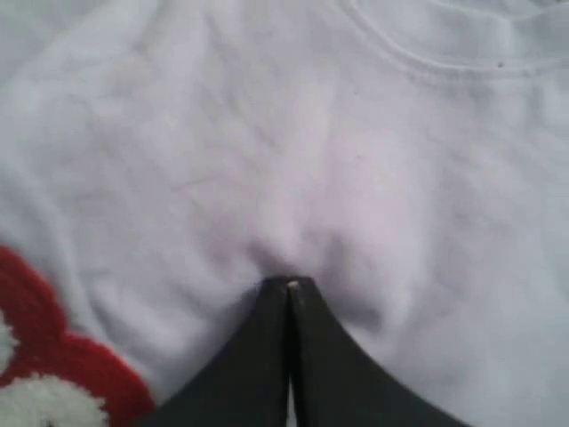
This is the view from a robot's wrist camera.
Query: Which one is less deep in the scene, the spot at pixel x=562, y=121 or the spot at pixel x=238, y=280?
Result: The spot at pixel x=238, y=280.
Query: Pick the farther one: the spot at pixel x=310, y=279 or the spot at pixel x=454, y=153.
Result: The spot at pixel x=454, y=153.
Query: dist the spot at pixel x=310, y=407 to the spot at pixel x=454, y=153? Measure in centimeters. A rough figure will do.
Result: About 10 centimetres.
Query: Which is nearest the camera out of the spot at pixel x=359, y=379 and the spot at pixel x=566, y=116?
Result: The spot at pixel x=359, y=379.
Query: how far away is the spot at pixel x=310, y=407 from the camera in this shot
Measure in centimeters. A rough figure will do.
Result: About 6 centimetres.
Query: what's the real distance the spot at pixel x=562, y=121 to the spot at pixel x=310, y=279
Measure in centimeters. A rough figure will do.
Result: About 10 centimetres.
